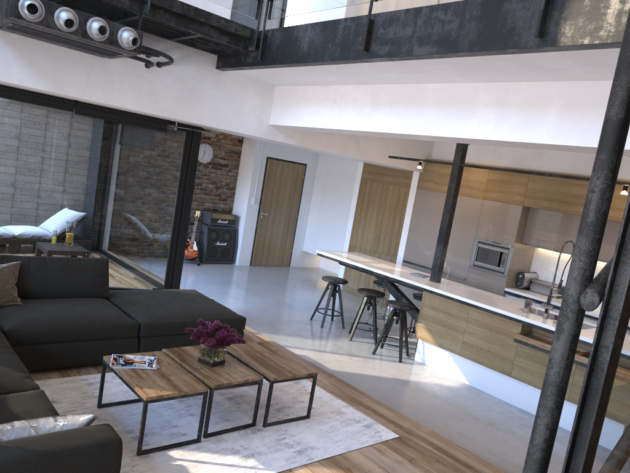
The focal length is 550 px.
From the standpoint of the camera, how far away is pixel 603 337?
57cm

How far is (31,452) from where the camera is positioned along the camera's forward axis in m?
1.93

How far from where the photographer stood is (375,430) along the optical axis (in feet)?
12.8

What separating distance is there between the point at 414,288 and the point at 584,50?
404 cm

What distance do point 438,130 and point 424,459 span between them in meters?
2.64

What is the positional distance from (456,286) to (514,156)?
2.27 metres

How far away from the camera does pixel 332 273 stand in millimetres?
11385

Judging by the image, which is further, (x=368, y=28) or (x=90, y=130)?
(x=90, y=130)

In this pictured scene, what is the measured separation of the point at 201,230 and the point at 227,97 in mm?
4413

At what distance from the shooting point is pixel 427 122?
475cm

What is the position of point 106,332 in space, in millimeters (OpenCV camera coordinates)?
(-1579, 666, 4136)

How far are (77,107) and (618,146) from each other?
5773 mm

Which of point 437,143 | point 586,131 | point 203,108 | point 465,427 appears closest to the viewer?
point 586,131

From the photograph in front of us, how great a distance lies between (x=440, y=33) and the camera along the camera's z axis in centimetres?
370

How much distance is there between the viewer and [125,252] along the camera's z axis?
6.40 metres

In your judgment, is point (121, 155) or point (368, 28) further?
point (121, 155)

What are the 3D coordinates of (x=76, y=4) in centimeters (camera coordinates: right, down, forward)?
(-211, -213, 483)

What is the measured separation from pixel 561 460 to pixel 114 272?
4976 mm

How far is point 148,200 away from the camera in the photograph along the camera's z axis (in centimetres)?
640

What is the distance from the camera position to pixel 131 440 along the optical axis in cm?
322

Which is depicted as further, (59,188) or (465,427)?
(59,188)

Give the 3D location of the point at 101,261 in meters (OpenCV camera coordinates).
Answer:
(-1.88, 0.14, 4.78)

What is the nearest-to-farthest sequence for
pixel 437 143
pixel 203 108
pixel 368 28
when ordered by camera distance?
1. pixel 368 28
2. pixel 203 108
3. pixel 437 143
